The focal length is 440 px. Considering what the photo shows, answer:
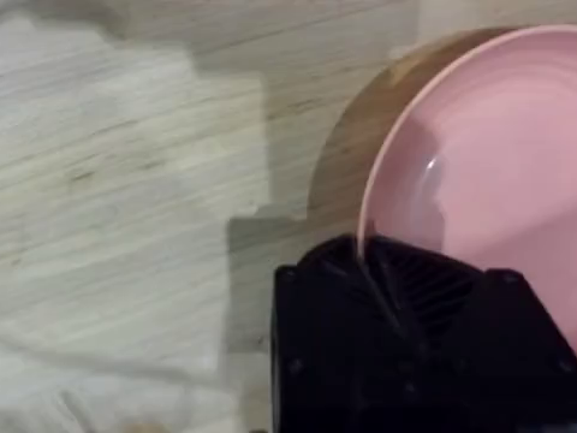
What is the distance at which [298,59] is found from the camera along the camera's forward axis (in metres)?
0.197

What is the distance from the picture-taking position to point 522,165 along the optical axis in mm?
210

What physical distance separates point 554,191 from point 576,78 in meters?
0.051

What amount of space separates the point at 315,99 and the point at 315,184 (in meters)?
0.040

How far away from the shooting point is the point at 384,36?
202mm

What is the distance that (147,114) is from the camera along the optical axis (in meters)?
0.190

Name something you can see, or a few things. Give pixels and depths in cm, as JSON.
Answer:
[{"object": "plate", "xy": [521, 168], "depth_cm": 21.1}]

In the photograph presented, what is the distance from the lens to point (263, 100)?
0.198 metres

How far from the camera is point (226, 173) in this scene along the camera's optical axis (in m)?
0.203

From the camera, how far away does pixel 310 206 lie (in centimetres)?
21.4

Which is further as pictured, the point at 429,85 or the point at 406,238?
the point at 406,238

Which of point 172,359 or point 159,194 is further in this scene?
point 172,359

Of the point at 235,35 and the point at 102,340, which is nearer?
the point at 235,35

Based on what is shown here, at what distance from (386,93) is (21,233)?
0.589 feet

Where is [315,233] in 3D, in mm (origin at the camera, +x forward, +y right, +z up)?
(218, 13, -9)

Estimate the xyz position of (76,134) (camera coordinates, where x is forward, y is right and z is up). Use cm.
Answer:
(18.6, -9.3, 3.6)

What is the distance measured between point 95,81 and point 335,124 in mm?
108

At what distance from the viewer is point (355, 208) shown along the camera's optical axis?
0.219m
